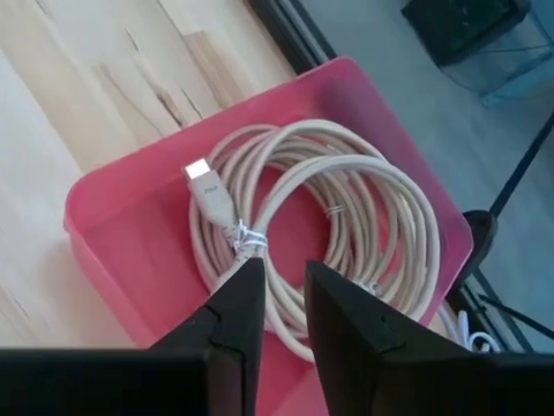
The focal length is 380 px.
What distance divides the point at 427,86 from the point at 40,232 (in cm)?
246.7

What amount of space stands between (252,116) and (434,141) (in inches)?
83.21

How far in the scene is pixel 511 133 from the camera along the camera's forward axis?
8.915ft

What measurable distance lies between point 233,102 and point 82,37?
11.9 centimetres

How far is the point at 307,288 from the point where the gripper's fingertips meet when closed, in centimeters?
1.1

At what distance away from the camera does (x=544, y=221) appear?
100.51 inches

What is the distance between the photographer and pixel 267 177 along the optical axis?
0.276 metres

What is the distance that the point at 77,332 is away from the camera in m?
0.193

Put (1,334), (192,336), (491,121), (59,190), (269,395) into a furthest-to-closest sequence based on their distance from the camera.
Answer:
(491,121) → (269,395) → (59,190) → (1,334) → (192,336)

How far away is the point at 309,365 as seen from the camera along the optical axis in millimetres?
258

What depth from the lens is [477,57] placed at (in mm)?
2768

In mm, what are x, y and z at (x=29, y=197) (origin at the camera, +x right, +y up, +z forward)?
(-140, 6, 201)

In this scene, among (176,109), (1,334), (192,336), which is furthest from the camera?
(176,109)

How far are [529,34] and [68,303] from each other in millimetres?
3273

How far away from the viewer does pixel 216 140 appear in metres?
0.243

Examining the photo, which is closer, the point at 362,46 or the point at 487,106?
the point at 362,46

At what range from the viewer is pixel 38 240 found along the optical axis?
0.197 meters

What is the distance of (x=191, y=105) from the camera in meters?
0.283

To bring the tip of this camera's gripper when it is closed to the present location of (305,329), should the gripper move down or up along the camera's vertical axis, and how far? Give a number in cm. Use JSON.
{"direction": "down", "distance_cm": 5.2}

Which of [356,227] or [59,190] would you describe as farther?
[356,227]

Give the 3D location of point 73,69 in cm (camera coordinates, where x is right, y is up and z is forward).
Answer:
(-13.6, 9.2, 24.0)

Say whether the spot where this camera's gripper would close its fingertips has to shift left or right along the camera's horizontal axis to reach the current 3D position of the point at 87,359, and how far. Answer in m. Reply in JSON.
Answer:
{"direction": "left", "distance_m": 0.020}

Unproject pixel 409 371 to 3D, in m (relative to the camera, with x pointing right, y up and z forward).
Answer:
(0.018, -0.022, 0.052)

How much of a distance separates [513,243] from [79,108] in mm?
2519

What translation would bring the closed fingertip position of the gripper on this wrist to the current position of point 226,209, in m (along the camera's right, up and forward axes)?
(-0.031, 0.019, 0.097)

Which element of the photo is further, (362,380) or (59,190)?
(59,190)

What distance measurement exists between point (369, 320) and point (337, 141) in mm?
205
